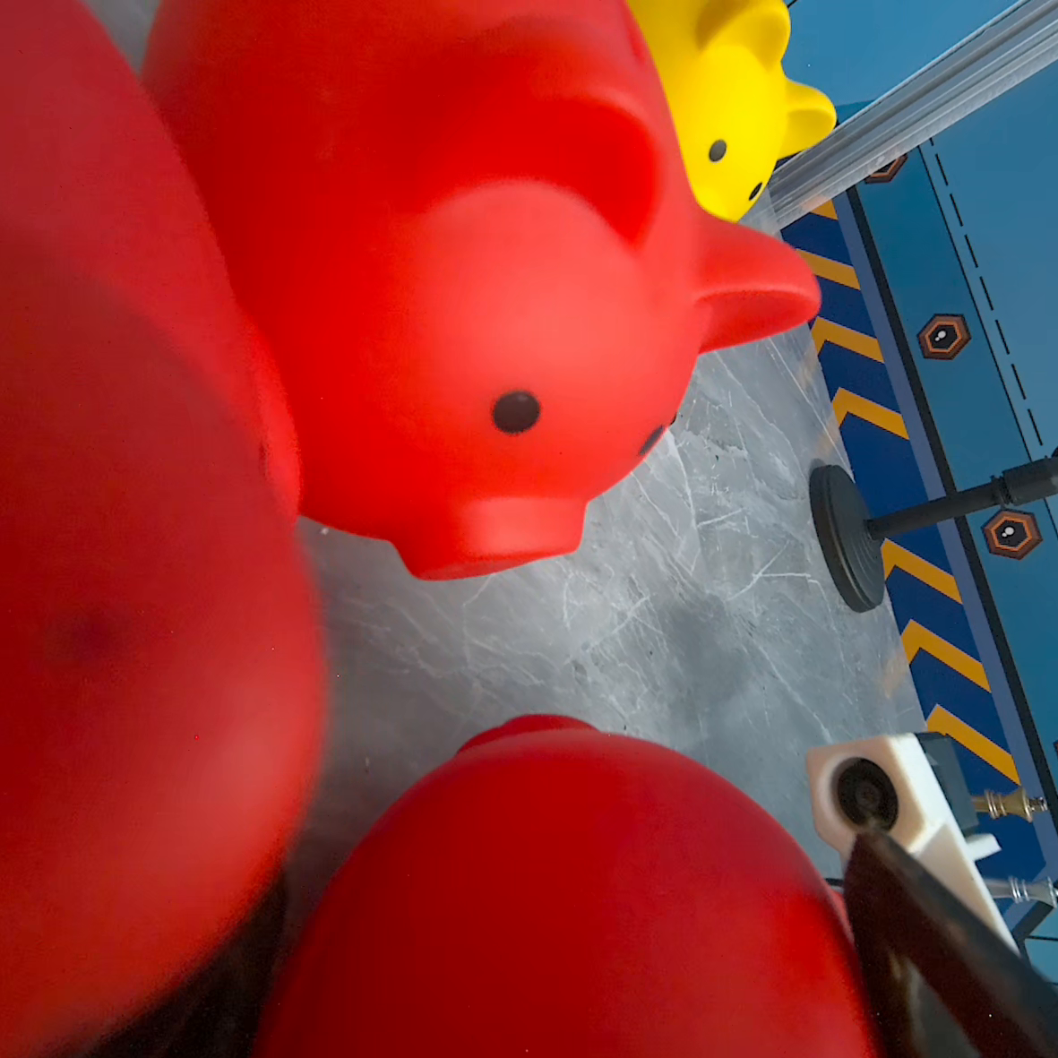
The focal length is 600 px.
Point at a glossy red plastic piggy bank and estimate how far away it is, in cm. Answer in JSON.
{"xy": [572, 912], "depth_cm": 7.2}
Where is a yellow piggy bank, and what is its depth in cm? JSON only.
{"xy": [745, 117], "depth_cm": 22.6}
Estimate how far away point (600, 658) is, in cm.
20.2
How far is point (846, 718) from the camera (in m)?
0.383
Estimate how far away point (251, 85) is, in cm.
7.7
